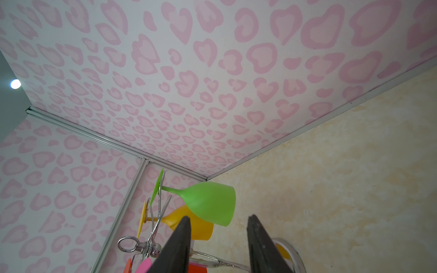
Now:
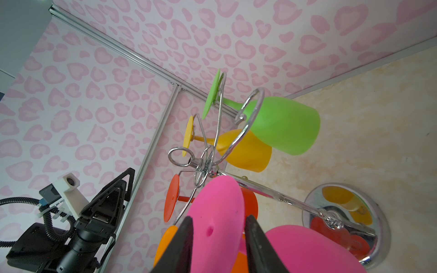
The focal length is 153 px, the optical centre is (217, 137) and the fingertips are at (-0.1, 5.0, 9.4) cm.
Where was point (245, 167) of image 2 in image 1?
[196, 237]
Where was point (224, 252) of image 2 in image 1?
out of view
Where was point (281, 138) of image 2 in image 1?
[210, 214]
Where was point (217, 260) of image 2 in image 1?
out of view
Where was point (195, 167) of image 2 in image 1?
[140, 251]
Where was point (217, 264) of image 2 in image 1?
out of view
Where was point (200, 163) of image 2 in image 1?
[144, 246]
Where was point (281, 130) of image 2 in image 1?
[209, 207]
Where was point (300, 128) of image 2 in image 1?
[222, 203]
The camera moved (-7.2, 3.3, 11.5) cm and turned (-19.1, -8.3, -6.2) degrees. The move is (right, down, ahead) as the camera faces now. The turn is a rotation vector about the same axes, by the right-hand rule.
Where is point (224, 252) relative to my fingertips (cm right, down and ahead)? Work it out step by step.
In image 1: out of view, so can't triangulate
Depth ≈ 8.0 cm
Right of the camera ≈ 0.4 cm
Down from the camera ≈ 5.6 cm
From the fingertips = (right, down, depth) − fingertips = (0.4, 5.6, 8.0) − (-0.1, 5.0, 9.4) = (0.5, 0.6, -1.4) cm
Between the fingers? yes
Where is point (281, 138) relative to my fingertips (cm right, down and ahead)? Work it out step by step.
In image 1: (210, 214)
Lens distortion: small
Corrected for the turn = (210, 214) rotated by (19.1, 8.3, 6.2) degrees = (227, 158)
Parallax in x = 227 − 281 = -54 px
Pixels from centre = 227 − 217 = 10 px
Depth = (focal length × move right − pixels from centre × move ahead) ÷ parallax = (153 × (-7.2) − 10 × 11.5) ÷ (-54) = (-1101.6 − 115) ÷ (-54) = -1216.6 ÷ (-54) = 22.5 cm
Right of the camera = (x − centre x) × depth ÷ focal length = (281 − 217) × 22.5 ÷ 153 = 9.4 cm
Down from the camera = (y − centre y) × depth ÷ focal length = (138 − 137) × 22.5 ÷ 153 = 0.1 cm
From the fingertips = (right, down, depth) − fingertips = (9.4, 0.1, 22.5) − (-0.1, 5.0, 9.4) = (9.5, -4.9, 13.1) cm
Between the fingers? no
